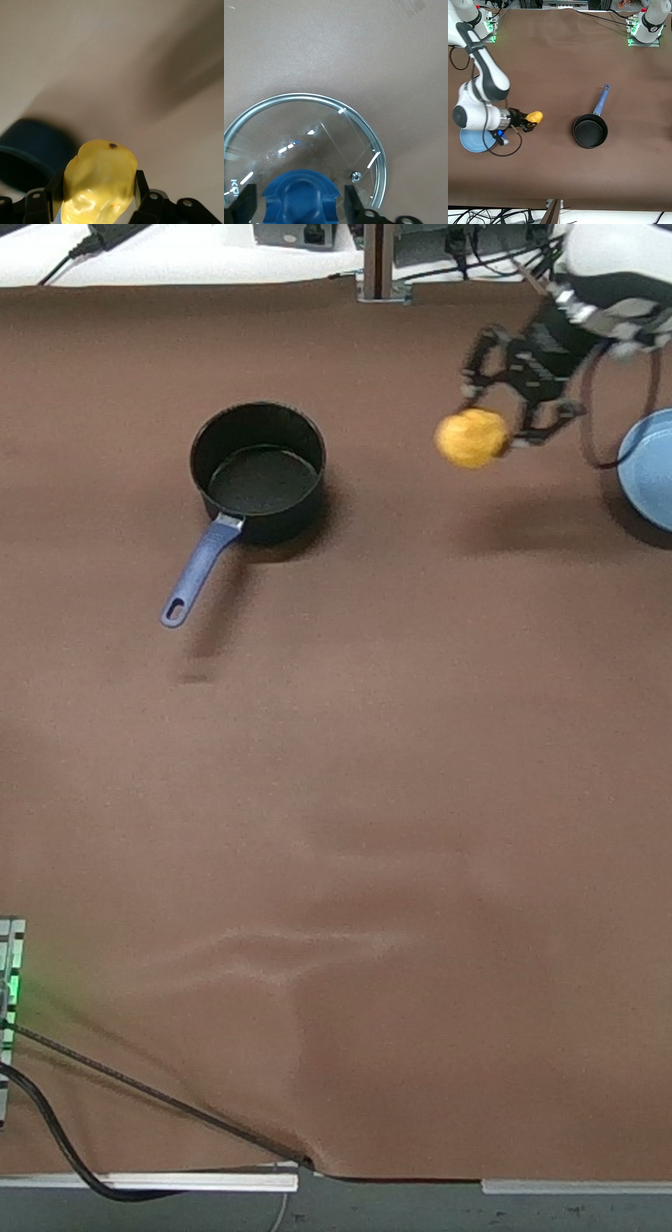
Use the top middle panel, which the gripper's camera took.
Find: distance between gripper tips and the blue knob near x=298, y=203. 16 mm
